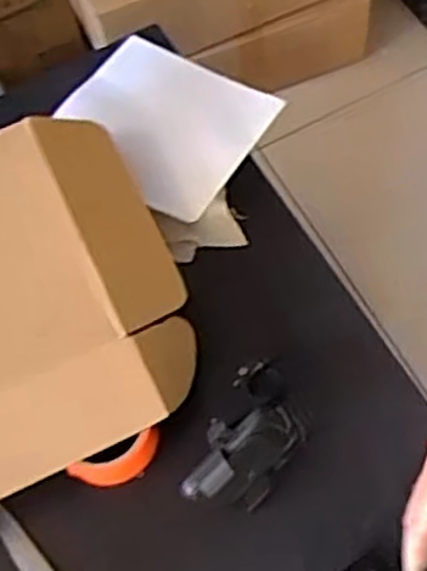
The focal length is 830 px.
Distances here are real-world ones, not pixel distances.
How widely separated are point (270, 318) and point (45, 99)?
0.352 meters

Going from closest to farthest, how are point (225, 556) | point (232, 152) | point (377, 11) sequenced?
point (225, 556) → point (232, 152) → point (377, 11)

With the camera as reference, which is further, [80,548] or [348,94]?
[348,94]

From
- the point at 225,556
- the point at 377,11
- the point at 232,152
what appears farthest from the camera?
the point at 377,11

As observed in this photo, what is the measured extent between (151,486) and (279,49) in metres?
0.895

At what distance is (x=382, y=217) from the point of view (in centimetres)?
151.8

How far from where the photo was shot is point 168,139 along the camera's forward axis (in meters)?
0.885

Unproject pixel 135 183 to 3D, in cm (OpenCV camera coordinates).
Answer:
(-7.8, -10.4, 85.4)

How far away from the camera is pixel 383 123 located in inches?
58.95

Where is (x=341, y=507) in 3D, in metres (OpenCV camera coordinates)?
(0.111, 0.191, 0.710)

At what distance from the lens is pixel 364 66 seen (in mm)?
1493

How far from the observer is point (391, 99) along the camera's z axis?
1495 millimetres

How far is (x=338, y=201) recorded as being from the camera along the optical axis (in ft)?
4.893

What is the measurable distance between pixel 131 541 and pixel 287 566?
0.135 metres

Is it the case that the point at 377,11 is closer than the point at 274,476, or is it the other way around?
the point at 274,476

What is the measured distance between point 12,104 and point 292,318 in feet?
1.263

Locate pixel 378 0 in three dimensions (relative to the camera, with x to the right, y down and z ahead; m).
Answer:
(0.298, -0.511, 1.475)

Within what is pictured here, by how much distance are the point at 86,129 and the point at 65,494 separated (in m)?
0.353

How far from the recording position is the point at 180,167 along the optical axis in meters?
0.867

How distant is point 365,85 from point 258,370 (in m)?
0.885

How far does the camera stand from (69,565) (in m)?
0.715

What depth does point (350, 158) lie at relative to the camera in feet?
4.887

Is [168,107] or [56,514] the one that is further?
[168,107]
